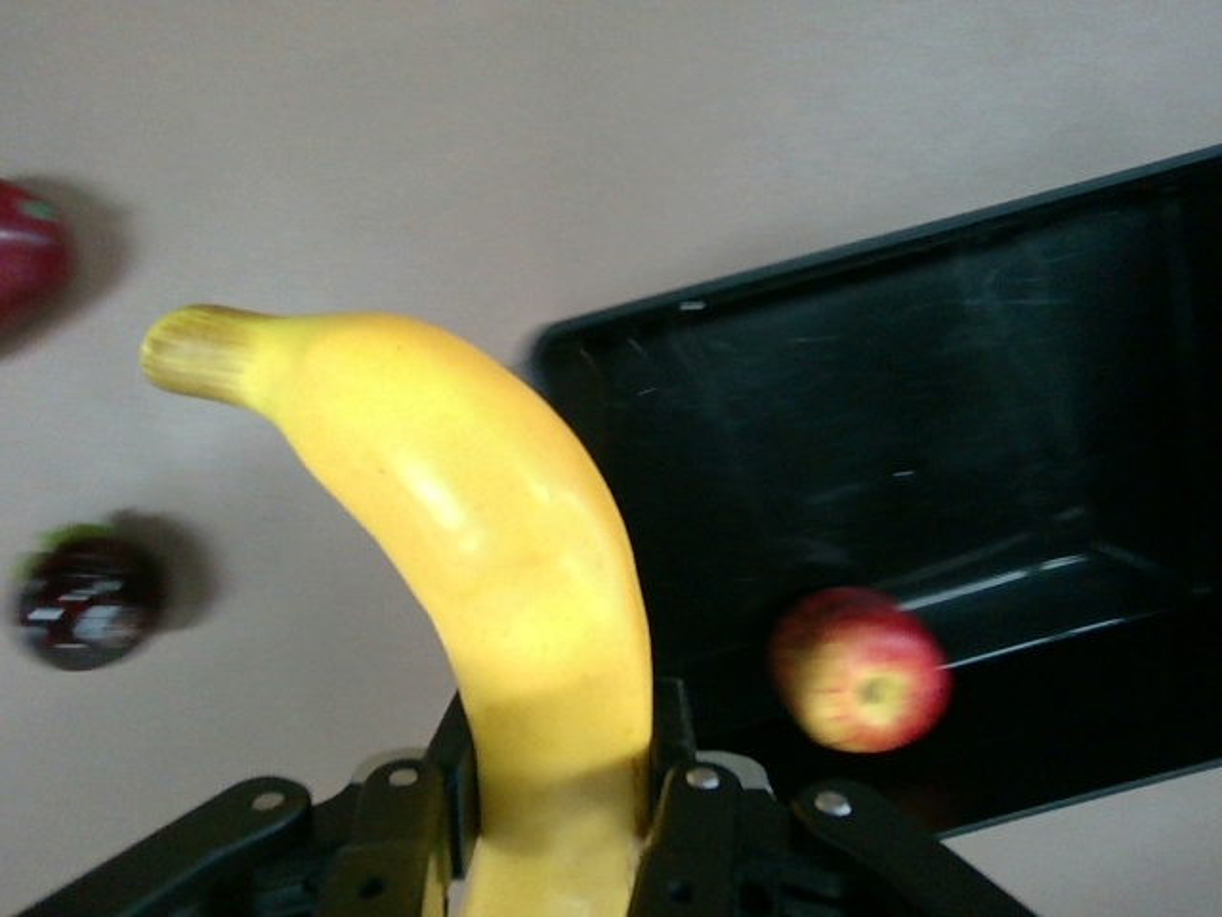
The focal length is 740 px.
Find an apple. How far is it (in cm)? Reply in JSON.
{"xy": [860, 669], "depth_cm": 32.1}
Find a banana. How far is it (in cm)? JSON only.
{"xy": [455, 467], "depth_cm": 12.0}
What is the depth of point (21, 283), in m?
0.299
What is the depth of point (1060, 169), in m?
0.344
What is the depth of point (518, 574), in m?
0.122
